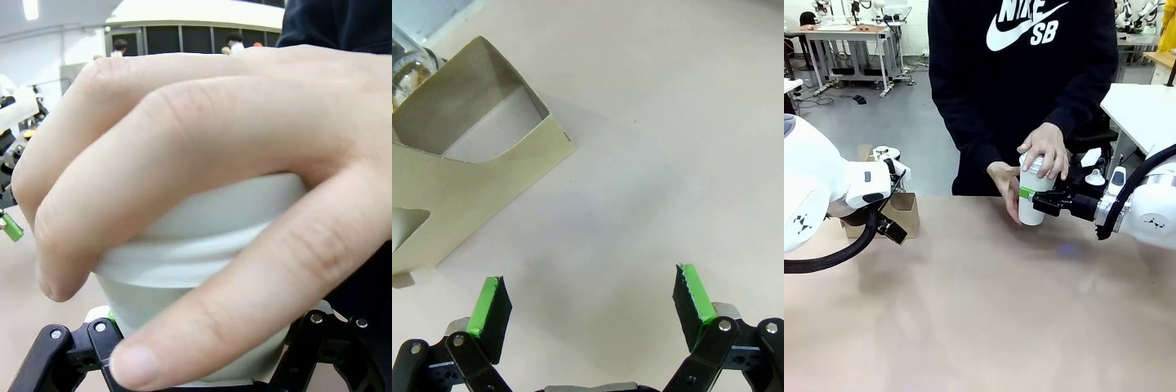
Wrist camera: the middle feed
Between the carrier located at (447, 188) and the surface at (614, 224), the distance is 5.2 inches.
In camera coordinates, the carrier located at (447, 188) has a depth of 6.8 inches.
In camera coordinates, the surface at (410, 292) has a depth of 10.3 inches.
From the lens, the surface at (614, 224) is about 9.5 inches away.
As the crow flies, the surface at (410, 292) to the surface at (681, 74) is 13.6 inches.
